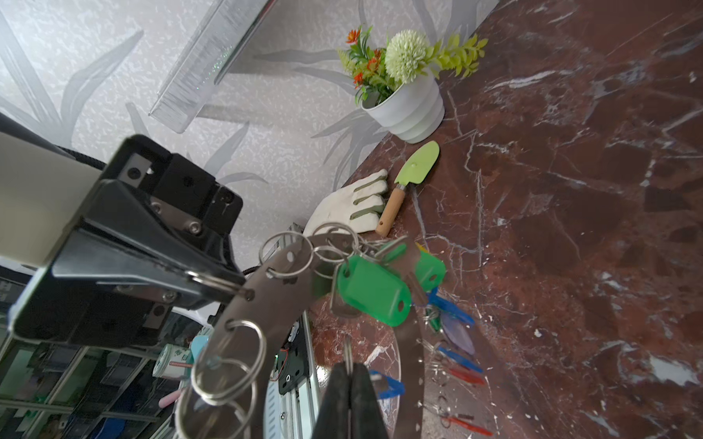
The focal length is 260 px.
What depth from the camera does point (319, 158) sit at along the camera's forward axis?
2.306ft

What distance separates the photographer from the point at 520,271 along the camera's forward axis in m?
0.285

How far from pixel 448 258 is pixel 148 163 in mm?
327

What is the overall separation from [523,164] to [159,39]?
66.1 centimetres

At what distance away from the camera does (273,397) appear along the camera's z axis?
46.1cm

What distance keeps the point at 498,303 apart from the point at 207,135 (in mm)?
644

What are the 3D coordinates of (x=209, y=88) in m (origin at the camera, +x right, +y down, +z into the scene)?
(-0.253, -0.219, 0.470)

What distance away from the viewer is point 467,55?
0.379 metres

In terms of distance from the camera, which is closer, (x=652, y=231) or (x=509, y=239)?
(x=652, y=231)

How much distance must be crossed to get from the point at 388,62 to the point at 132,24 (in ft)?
1.574

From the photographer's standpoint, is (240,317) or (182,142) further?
(182,142)

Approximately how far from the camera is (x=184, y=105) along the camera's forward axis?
467 millimetres

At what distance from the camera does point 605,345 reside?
8.47 inches

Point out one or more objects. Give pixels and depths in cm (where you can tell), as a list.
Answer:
- green tag (372, 291)
- green trowel (415, 169): 46.9 cm
- pale glove (354, 202): 55.8 cm

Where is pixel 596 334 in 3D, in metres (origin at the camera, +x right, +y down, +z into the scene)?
(0.202, 0.089, 0.222)

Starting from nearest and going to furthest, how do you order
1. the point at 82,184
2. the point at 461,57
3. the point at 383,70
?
the point at 82,184 < the point at 461,57 < the point at 383,70

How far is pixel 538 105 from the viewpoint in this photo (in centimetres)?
36.9

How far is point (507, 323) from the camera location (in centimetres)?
27.0
